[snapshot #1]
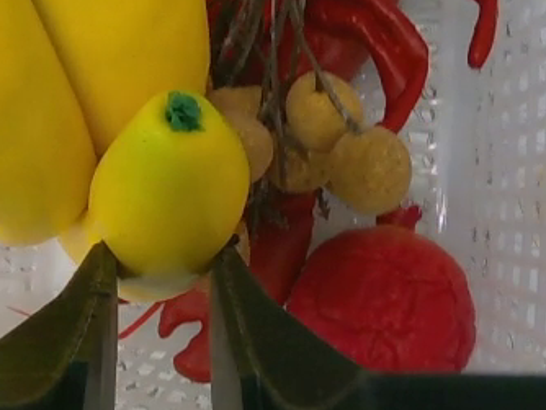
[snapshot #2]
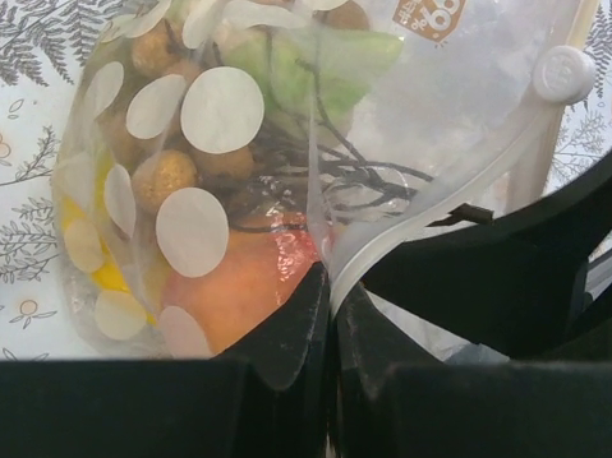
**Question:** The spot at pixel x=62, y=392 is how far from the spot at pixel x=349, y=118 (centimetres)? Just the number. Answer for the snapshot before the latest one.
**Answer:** 14.4

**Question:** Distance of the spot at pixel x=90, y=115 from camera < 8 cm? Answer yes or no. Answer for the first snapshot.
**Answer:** No

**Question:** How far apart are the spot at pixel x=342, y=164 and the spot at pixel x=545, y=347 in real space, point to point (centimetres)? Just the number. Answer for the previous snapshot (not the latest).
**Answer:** 7.5

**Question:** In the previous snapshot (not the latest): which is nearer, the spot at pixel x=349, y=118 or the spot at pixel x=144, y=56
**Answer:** spot at pixel x=144, y=56

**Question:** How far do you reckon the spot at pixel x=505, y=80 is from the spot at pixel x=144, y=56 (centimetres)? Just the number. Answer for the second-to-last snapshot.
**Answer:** 15.2

